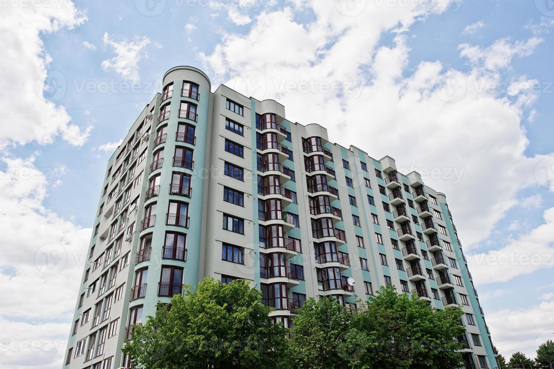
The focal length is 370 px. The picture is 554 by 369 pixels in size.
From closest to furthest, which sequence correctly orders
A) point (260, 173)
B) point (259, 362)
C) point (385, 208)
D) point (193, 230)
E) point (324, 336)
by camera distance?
1. point (259, 362)
2. point (324, 336)
3. point (193, 230)
4. point (260, 173)
5. point (385, 208)

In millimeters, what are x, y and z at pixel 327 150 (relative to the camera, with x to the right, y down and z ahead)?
(7140, -4822, 52531)

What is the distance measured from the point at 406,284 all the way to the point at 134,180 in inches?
1451

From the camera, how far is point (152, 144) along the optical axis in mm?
39500

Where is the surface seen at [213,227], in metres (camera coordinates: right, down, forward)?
(-5.91, 3.94, 34.25)

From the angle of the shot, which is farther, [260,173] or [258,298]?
[260,173]

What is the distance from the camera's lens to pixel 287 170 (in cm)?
4578

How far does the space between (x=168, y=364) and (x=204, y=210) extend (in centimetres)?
1581

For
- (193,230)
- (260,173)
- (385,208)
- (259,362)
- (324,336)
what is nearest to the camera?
(259,362)

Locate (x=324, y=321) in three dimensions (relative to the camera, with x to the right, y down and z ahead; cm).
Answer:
(364, 1041, 2823)

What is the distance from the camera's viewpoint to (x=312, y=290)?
3834 cm

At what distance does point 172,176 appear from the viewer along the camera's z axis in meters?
35.1

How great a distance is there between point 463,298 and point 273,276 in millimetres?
37828

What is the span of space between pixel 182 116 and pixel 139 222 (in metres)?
12.0

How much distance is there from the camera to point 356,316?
29.9 metres

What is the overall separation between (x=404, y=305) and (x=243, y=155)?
2215cm

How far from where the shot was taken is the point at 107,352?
30922 millimetres

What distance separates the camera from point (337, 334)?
27094mm

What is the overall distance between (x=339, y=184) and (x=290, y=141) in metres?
9.15

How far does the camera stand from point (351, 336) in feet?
87.2

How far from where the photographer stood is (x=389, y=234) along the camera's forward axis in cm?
5266

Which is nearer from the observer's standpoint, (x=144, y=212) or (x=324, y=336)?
(x=324, y=336)

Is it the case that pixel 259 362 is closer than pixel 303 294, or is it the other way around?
pixel 259 362
